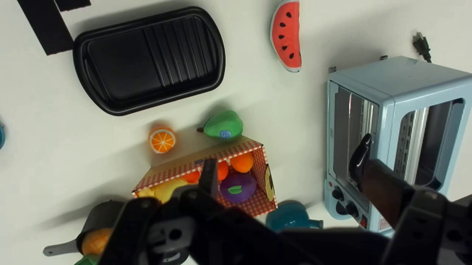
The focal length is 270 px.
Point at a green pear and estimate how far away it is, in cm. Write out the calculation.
Location: (223, 125)
Edges: (203, 132), (241, 120)
Apparent span = sqrt((241 - 203)**2 + (132 - 120)**2) = 40 px
Physical span ~ 8.3 cm
Distance from the camera = focal length * physical span / apparent span = 270 * 8.3 / 40 = 56.0 cm
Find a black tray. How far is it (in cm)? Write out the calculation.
Location: (114, 67)
Edges: (78, 79), (223, 45)
Apparent span = sqrt((223 - 78)**2 + (79 - 45)**2) = 149 px
Physical span ~ 25.5 cm
Distance from the camera = focal length * physical span / apparent span = 270 * 25.5 / 149 = 46.2 cm
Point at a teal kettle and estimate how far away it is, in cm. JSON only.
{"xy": [289, 216], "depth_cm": 73.6}
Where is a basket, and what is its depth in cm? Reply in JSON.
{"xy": [191, 157], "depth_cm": 58.1}
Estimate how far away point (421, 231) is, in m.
0.086
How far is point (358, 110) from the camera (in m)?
0.517
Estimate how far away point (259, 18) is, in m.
0.521
